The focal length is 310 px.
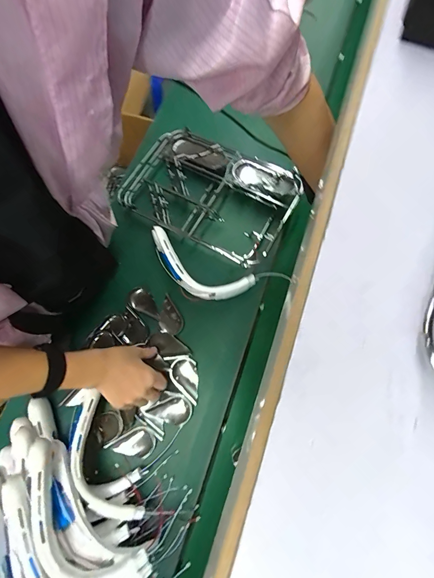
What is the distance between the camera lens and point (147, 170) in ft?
2.260

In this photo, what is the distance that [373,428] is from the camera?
15.3 centimetres

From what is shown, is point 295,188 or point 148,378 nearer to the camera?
point 148,378

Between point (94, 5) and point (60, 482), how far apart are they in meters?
0.551

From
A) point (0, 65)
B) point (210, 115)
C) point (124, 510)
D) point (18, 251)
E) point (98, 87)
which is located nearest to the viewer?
point (0, 65)

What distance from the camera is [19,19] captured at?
16.5 centimetres

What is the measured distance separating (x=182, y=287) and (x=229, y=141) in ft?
1.097

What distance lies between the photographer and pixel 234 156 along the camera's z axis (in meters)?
0.678

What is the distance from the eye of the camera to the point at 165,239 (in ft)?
2.076

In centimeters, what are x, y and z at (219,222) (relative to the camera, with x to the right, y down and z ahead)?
(0.6, -14.8, 69.2)

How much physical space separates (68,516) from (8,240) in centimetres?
40.8

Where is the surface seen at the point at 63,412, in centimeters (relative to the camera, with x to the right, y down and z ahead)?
(-28.4, 23.0, 57.7)

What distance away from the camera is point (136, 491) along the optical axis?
1.711ft

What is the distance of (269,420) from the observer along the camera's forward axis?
15.1cm

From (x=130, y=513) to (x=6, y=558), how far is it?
6.28 inches

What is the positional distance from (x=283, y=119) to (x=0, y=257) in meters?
0.349

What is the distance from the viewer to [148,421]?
0.557m

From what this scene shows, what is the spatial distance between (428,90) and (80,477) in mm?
609

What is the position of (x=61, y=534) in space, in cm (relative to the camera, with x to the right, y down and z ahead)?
(-21.8, 34.6, 43.8)

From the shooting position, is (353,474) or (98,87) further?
(98,87)

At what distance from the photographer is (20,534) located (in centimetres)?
39.8

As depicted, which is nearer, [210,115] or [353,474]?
[353,474]

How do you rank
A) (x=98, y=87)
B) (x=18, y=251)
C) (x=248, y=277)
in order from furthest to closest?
(x=248, y=277), (x=18, y=251), (x=98, y=87)
